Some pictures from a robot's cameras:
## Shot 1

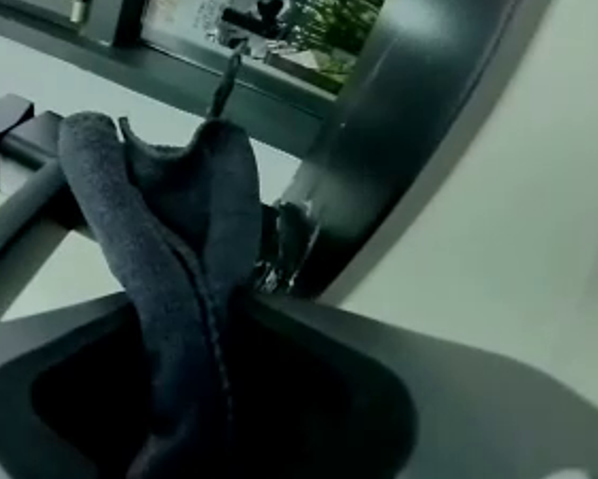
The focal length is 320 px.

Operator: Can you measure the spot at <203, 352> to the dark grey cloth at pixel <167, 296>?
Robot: I'd say 0.021 metres.
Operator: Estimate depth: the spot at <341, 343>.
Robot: About 0.082 metres from the camera.
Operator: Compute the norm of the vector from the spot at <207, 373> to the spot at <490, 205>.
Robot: That's roughly 0.095 metres.
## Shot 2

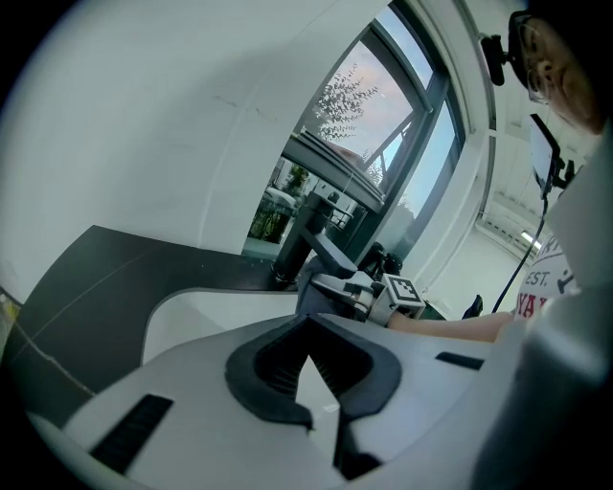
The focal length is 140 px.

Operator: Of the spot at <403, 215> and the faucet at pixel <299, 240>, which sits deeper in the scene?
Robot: My answer is the spot at <403, 215>.
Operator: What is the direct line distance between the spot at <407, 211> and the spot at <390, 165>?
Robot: Somewhere around 0.659 metres.
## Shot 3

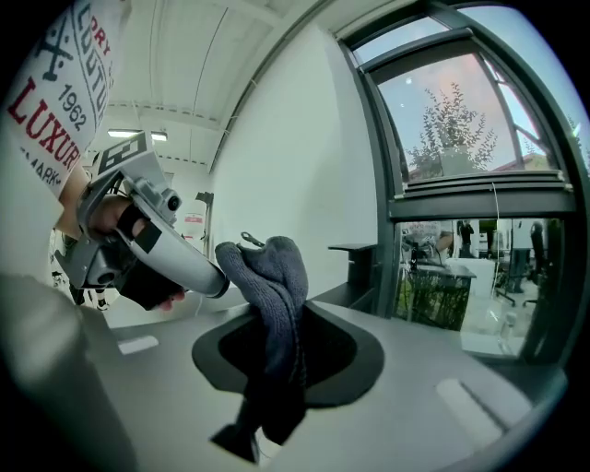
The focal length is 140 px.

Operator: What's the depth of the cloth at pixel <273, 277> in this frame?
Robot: It's about 0.096 metres away.
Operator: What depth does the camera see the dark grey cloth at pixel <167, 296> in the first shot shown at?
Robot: Approximately 0.091 metres.
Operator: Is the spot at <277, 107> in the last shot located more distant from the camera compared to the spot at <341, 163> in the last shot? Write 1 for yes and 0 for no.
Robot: 1
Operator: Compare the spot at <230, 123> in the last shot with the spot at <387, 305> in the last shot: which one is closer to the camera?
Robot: Should be the spot at <387, 305> in the last shot.
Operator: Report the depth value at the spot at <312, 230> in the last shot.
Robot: It's roughly 0.385 metres from the lens.
